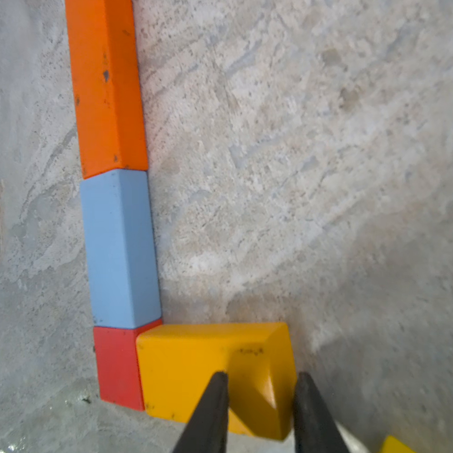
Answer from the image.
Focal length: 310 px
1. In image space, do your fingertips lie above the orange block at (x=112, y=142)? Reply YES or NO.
NO
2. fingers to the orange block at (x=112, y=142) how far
10.3 centimetres
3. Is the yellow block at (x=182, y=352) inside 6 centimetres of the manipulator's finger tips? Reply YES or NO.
YES
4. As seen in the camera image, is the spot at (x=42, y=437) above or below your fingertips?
below
